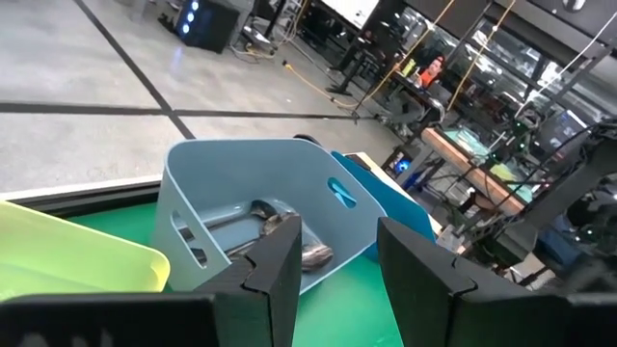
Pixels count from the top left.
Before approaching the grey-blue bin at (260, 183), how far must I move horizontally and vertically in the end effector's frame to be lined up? The gripper should go 86 millimeters left and 111 millimeters down.
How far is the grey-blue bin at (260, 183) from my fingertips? My estimate: 358 millimeters.
